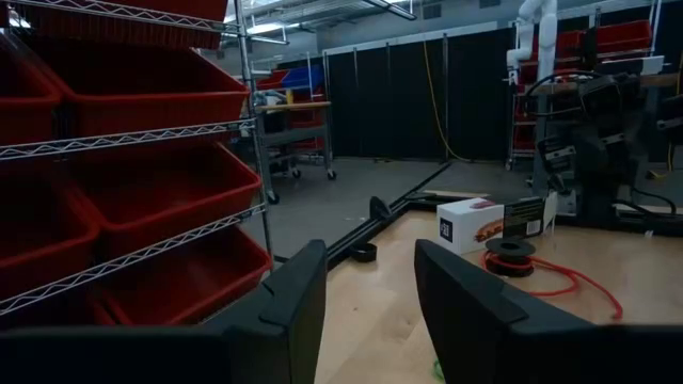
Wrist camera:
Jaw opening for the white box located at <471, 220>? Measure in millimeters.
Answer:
106 mm.
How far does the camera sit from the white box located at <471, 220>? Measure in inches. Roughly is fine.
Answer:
22 in.
